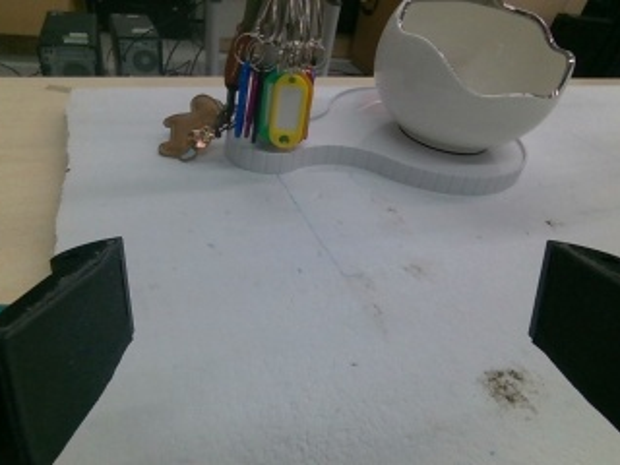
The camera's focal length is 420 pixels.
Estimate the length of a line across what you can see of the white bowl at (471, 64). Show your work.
Physical size ~ 13.2 cm
Edge pixels: (376, 76), (568, 76)
Apparent size = 568 - 376 = 192 px
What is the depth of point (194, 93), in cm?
38.0
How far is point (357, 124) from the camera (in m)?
0.343
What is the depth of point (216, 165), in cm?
29.0
